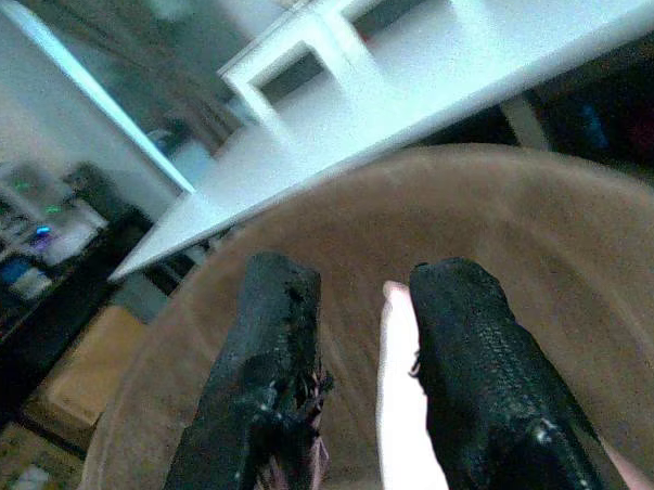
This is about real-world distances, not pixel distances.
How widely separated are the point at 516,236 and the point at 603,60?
0.253 meters

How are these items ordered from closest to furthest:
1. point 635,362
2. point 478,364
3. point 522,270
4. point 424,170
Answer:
point 478,364 → point 635,362 → point 522,270 → point 424,170

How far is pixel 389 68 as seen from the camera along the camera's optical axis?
949mm

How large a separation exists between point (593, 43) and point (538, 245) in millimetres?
305

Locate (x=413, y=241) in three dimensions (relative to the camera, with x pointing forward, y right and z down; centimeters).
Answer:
(41.6, 8.3, -0.4)

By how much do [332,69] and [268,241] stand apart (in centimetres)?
75.1

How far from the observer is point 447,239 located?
1.271 ft

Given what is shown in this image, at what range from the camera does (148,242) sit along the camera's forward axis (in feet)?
3.336

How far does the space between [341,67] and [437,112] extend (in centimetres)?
63.9

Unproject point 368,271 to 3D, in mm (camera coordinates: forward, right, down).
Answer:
(456, 43, 28)

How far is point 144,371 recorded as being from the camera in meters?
0.629

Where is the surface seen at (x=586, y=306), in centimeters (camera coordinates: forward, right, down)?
(28.6, 17.1, 4.0)

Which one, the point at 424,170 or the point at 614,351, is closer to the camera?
the point at 614,351

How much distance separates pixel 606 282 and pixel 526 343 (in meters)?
0.266

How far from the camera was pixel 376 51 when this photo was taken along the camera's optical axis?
1094mm

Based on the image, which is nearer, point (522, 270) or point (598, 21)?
point (522, 270)

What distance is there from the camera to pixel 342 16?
41.89 inches

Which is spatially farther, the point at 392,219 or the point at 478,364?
the point at 392,219

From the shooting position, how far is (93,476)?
1.951 feet

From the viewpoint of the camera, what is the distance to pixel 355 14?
105.1 centimetres

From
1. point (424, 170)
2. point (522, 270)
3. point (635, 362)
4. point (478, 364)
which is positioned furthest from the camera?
point (424, 170)

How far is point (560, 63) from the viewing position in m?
0.487
